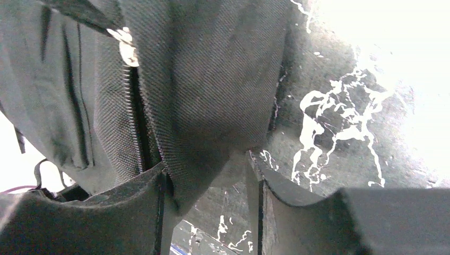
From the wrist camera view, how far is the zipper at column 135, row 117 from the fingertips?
~5.6 cm
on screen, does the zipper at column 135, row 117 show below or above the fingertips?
above
